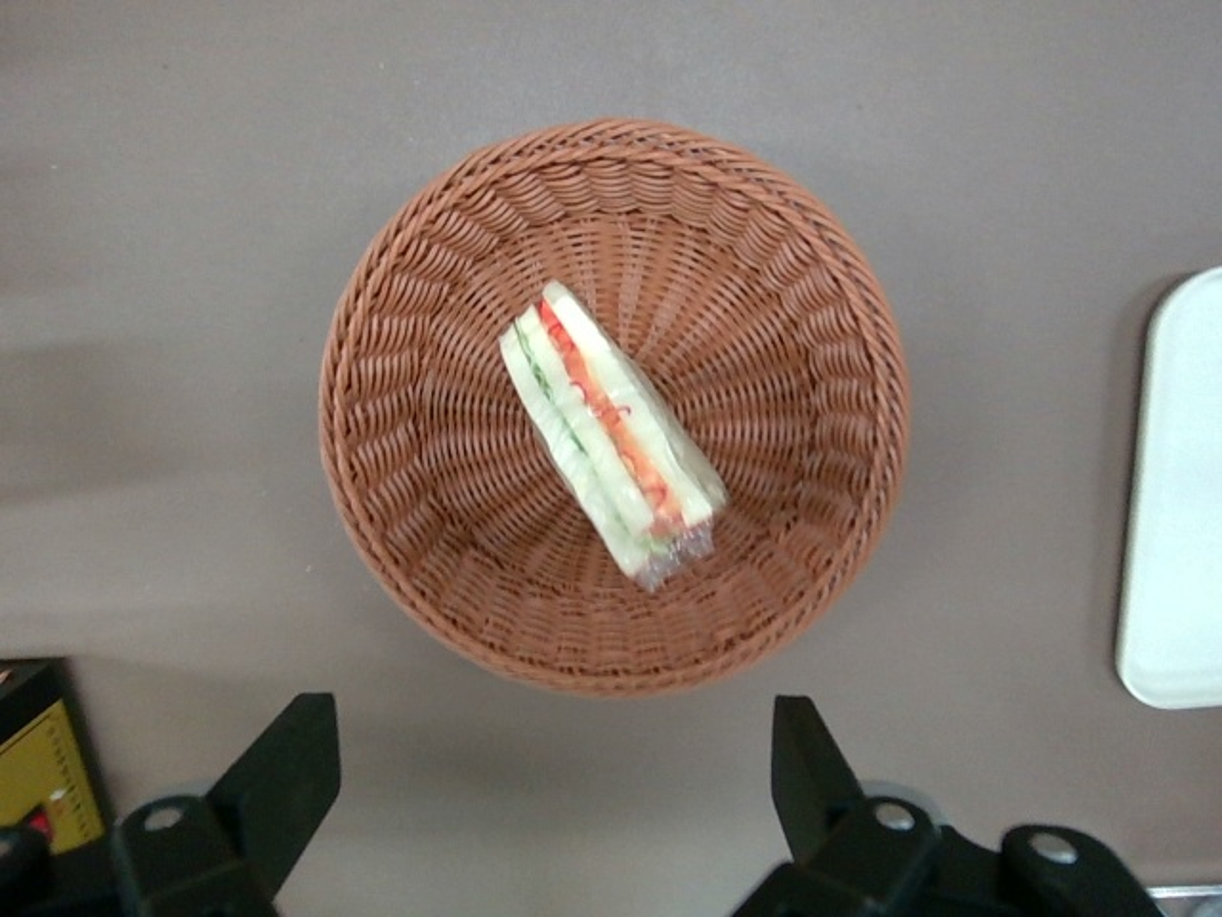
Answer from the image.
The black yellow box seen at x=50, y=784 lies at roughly 0.459 m from the camera.
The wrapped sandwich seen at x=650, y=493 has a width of 0.055 m.
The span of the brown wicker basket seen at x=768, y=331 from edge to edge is 0.286 m.
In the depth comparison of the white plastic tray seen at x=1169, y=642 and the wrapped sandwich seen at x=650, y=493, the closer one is the wrapped sandwich.
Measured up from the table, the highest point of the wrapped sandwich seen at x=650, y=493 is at 0.132 m.
